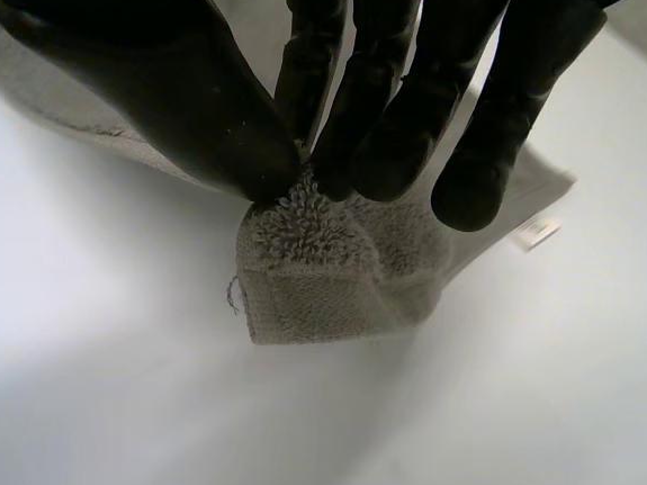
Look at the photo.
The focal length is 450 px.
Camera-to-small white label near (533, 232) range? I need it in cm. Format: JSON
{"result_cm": 35.4}
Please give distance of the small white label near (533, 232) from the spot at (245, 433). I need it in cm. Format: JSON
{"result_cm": 26.6}
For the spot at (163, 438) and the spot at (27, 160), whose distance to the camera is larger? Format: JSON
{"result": "spot at (27, 160)"}
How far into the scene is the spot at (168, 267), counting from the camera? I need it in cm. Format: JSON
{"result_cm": 26.3}
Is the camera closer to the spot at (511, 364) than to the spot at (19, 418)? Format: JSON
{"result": false}
